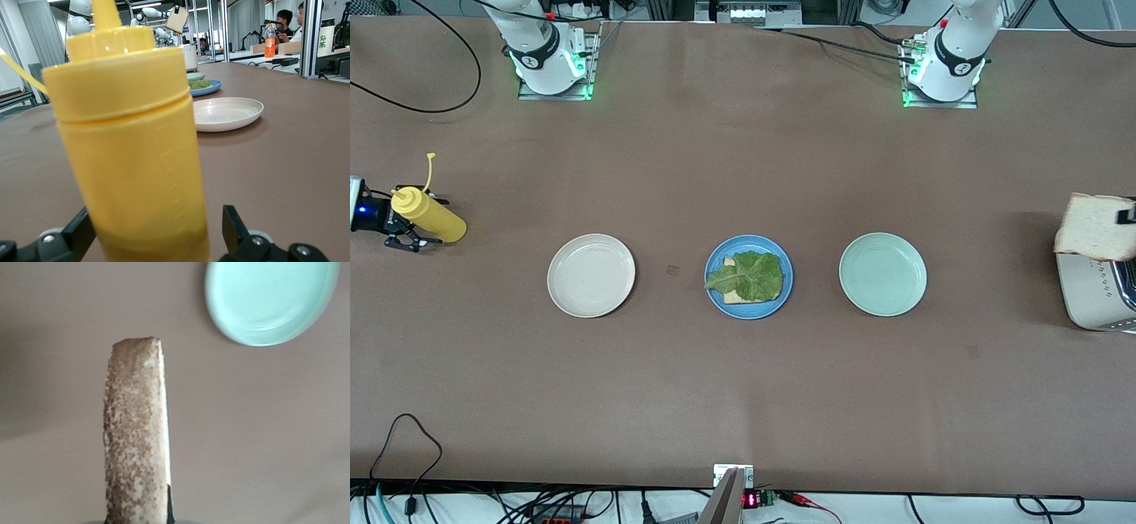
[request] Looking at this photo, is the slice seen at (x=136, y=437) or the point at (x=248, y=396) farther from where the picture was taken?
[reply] the point at (x=248, y=396)
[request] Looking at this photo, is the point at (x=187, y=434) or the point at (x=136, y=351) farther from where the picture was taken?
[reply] the point at (x=187, y=434)
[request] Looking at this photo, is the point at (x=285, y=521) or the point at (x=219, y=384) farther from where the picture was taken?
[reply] the point at (x=285, y=521)
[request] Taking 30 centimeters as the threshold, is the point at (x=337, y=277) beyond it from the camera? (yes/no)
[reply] yes
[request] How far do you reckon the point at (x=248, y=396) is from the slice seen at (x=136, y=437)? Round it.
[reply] about 51 centimeters
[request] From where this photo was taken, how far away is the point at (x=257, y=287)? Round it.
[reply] about 53 centimeters
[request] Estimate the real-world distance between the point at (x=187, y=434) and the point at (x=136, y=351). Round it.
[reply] about 49 centimeters
